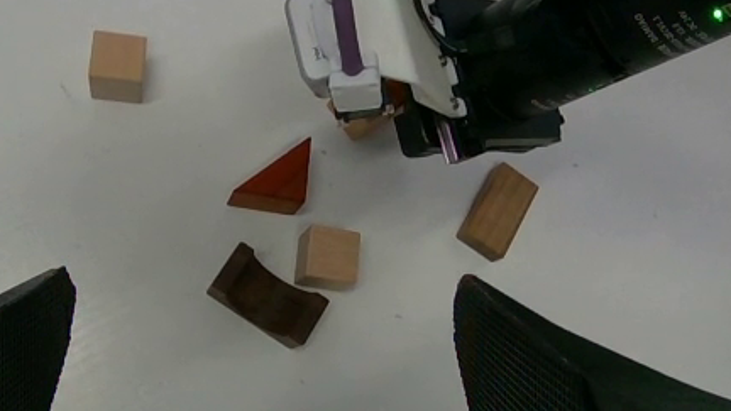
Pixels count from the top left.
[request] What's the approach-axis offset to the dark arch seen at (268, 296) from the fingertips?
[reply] About 4.8 inches.
